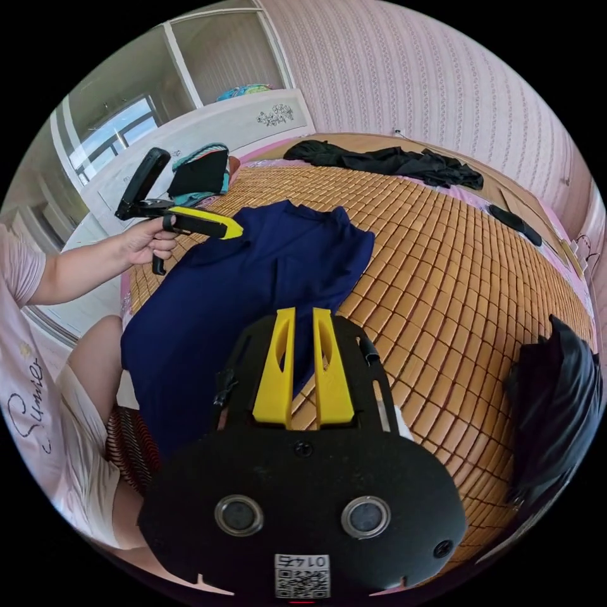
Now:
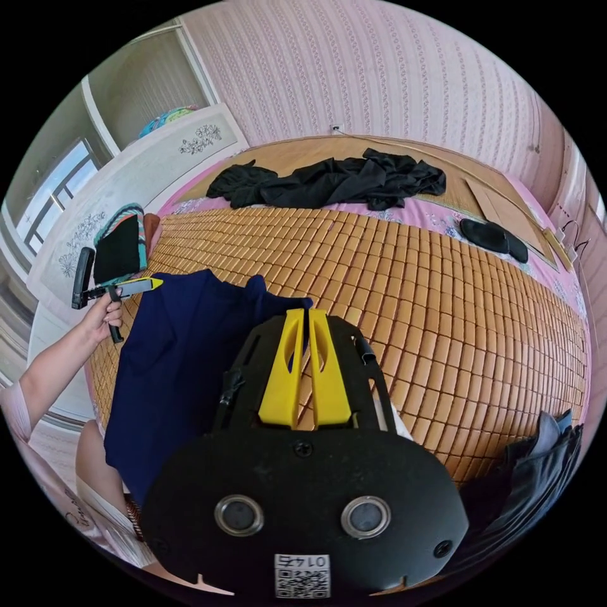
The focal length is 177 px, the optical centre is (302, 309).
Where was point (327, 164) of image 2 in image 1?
[396, 149]
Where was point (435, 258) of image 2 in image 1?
[470, 216]
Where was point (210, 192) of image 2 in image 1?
[287, 155]
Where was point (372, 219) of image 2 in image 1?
[427, 188]
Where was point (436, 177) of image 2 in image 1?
[475, 178]
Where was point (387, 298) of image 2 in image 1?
[438, 223]
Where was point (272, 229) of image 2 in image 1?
[353, 179]
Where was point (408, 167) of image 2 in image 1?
[455, 166]
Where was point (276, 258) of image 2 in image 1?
[358, 193]
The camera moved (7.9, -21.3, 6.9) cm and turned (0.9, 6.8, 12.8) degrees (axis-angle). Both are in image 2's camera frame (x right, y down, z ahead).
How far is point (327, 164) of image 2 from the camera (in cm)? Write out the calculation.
Same point in image 1: (396, 149)
Lens distortion: too large to triangulate
Estimated depth ≈ 38.3 cm
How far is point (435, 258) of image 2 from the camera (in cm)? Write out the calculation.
Same point in image 1: (470, 216)
Lens distortion: too large to triangulate
Estimated depth ≈ 25.4 cm
